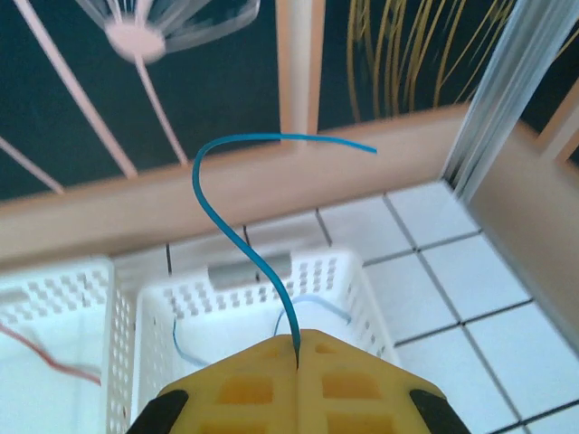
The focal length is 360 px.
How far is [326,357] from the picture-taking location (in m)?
0.076

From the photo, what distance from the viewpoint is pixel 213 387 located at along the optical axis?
0.216 ft

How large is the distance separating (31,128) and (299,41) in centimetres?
24.6

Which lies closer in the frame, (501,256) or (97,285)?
(97,285)

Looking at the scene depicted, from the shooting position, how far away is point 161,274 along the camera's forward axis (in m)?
0.428

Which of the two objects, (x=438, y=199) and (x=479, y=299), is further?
(x=438, y=199)

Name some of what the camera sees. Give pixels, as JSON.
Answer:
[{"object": "blue cable", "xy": [240, 240]}, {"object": "paler blue strand", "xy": [332, 306]}]

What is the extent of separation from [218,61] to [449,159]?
1.204 ft

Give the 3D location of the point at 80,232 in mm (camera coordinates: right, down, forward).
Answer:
(-241, 14, 409)

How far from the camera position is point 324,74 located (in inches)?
13.90

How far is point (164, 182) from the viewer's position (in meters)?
0.392

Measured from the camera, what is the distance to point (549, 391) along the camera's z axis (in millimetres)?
345

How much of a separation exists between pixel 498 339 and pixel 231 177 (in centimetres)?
34.2

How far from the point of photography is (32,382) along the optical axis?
0.351 meters

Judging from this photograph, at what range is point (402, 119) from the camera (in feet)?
1.419

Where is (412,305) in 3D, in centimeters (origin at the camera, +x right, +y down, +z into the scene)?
(13.9, 9.5, 40.1)

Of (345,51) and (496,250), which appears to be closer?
(345,51)

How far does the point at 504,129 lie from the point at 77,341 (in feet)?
1.828
